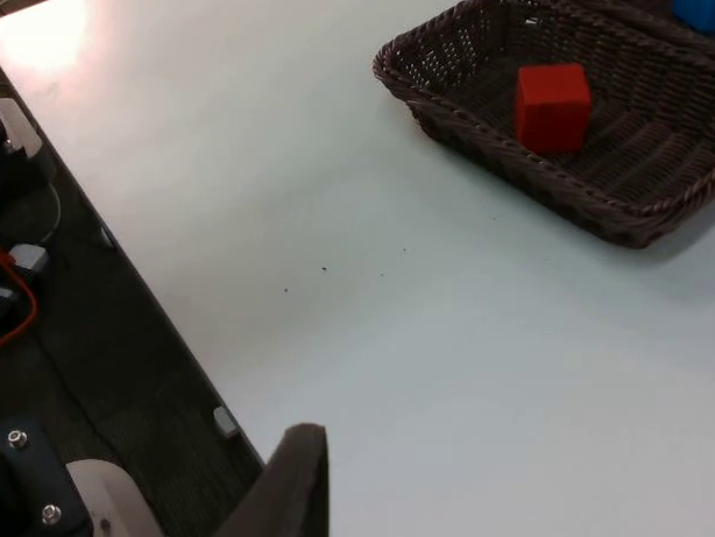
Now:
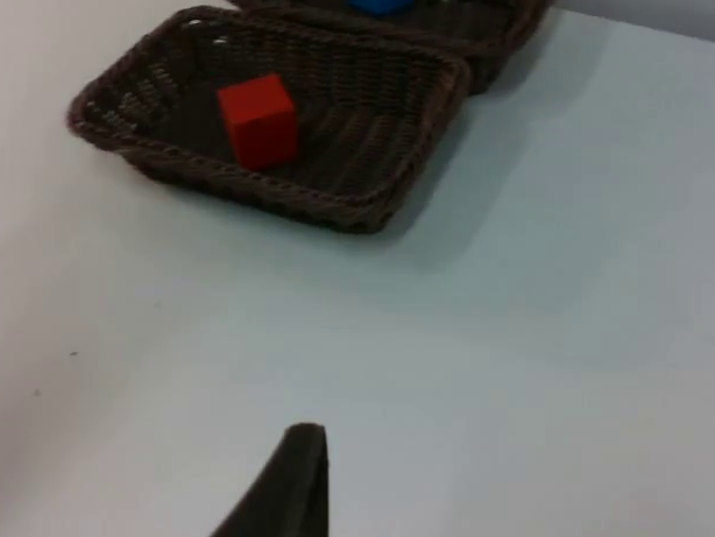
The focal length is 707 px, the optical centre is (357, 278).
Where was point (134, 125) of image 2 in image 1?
[428, 82]
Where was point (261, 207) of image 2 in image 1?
[525, 191]
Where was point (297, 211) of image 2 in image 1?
[562, 204]
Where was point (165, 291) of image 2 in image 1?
[413, 242]
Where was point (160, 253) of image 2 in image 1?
[417, 206]
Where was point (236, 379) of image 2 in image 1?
[457, 342]
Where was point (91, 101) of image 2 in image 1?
[399, 51]
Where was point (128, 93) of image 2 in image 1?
[432, 52]
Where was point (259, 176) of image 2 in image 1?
[537, 158]
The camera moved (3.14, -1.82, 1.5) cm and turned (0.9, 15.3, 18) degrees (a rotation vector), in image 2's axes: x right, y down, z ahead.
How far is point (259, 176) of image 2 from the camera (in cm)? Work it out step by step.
In image 1: (537, 158)
Lens distortion: small
Without the rotation = (537, 158) rotated by (-0.9, -15.3, -18) degrees = (305, 153)
Shift in x = 305 − 259 = 46 px
Pixels from centre = 305 − 357 = -52 px
Depth = (focal length × move right − pixels from centre × move ahead) ÷ shift = (707 × 3.14 − (-52) × 1.5) ÷ 46 = (2219.98 − (-78)) ÷ 46 = 2297.98 ÷ 46 = 50.0 cm
